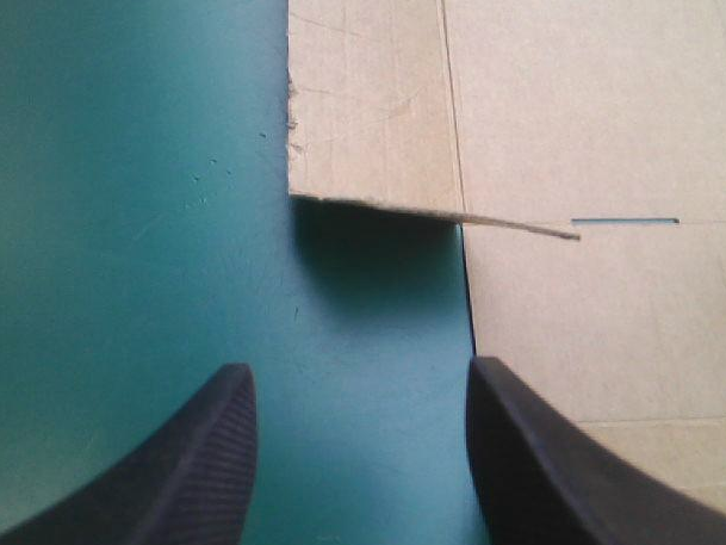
Between the spot at 415,284 and the spot at 515,50, the more distant from the lens is the spot at 515,50.
From the look of it, the spot at 169,103 is 0.308 metres from the camera.
The spot at 386,14 is at a depth of 0.324 metres.
The spot at 376,493 and the spot at 627,117 differ in depth, and the closer of them is the spot at 376,493.
In camera coordinates, the spot at 382,249 has a depth of 0.294 metres.
